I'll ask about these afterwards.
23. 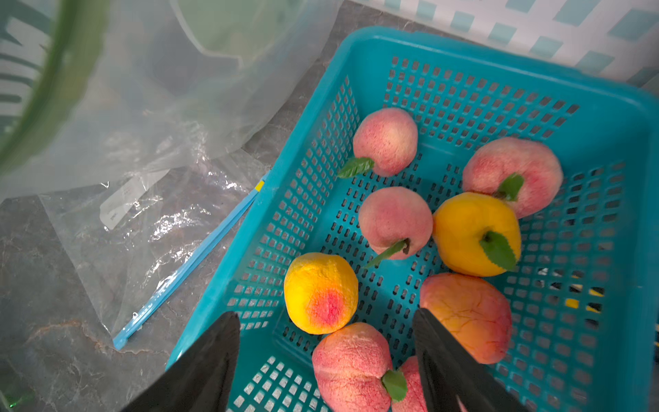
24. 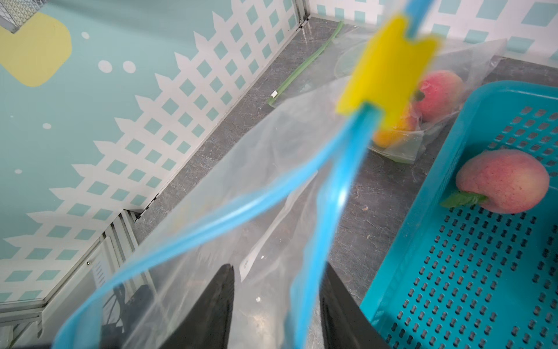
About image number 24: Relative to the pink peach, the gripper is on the left.
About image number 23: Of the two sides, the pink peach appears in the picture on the right.
